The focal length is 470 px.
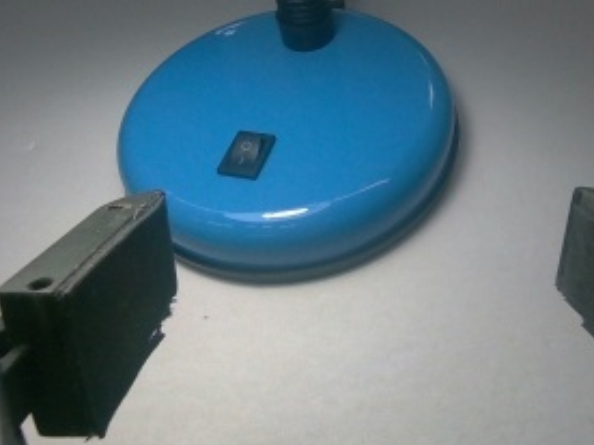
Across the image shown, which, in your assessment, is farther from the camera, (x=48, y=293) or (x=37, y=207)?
(x=37, y=207)

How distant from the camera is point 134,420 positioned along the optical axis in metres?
0.152

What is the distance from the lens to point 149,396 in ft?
0.510

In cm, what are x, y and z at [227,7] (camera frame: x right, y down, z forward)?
(-4.2, -13.1, 28.7)

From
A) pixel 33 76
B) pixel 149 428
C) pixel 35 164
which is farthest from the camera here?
pixel 33 76

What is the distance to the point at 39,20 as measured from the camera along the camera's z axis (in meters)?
0.316

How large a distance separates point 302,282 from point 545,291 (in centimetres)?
8.4

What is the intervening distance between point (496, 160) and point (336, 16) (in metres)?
0.100

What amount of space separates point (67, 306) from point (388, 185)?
11.5 cm

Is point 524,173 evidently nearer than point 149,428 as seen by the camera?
No

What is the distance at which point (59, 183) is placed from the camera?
0.221 metres

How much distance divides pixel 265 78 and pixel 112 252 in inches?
5.48

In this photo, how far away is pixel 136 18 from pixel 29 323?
0.277 meters

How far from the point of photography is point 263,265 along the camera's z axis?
0.541 feet

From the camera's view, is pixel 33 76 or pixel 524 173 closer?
pixel 524 173

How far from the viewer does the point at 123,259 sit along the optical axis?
0.263ft

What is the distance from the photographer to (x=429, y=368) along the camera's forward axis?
144 millimetres

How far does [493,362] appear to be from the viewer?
5.58 inches

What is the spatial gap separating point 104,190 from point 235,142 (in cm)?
7.3

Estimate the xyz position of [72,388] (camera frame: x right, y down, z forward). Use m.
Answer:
(-0.032, 0.024, 0.070)

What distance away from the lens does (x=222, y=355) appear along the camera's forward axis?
159 millimetres

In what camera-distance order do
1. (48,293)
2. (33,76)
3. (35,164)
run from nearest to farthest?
(48,293)
(35,164)
(33,76)

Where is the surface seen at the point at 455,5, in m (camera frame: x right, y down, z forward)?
(0.088, -0.121, 0.251)
